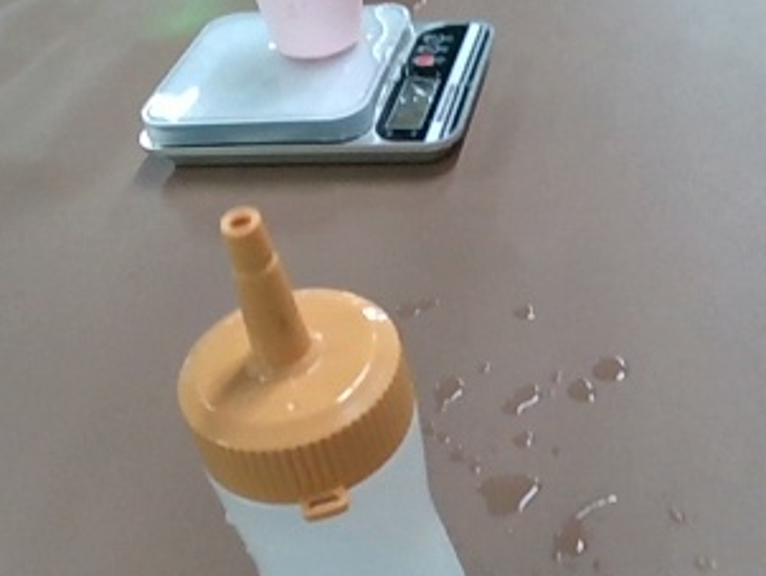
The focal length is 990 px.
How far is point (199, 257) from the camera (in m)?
0.54
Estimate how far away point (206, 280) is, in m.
0.52
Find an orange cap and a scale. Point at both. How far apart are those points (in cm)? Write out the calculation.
Orange cap: pixel (298, 384), depth ≈ 21.5 cm
Scale: pixel (391, 100), depth ≈ 58.4 cm
Gap across the image ≈ 14.5 cm
Depth gap = 58.4 − 21.5 = 36.9 cm
Distance = √(gap across the image² + depth gap²) = √(14.5² + 36.9²) = 39.6 cm
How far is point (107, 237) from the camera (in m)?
0.57
